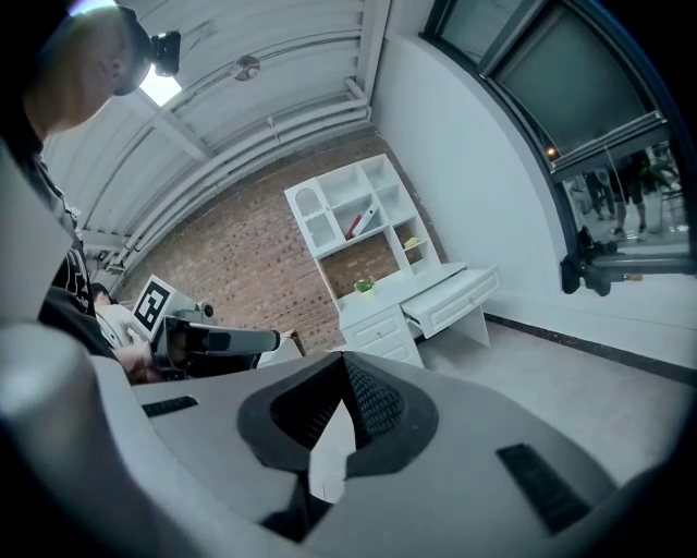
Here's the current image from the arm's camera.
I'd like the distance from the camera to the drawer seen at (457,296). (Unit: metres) around 0.737 metres
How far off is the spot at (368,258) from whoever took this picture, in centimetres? around 163.8 centimetres
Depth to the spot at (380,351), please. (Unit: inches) around 38.8 inches
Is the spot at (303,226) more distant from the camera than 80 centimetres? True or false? true
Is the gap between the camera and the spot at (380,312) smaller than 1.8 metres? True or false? true
